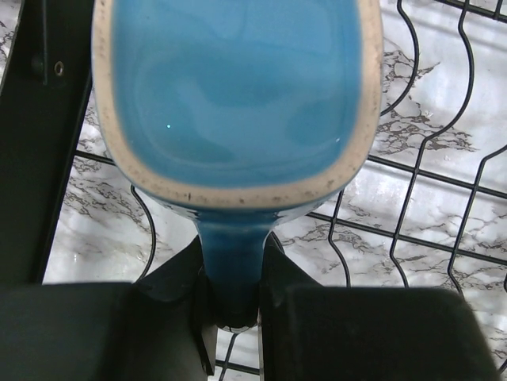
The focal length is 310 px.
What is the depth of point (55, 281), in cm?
18.1
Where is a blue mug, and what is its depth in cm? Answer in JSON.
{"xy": [238, 106], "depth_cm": 5.3}
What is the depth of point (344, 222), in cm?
19.0
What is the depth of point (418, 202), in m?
0.192
